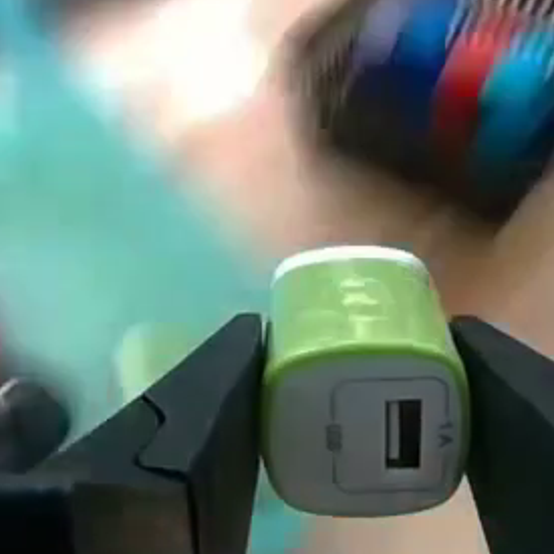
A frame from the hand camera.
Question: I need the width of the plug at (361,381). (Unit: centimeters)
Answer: 2.5 cm

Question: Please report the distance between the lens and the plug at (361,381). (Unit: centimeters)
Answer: 8.3 cm

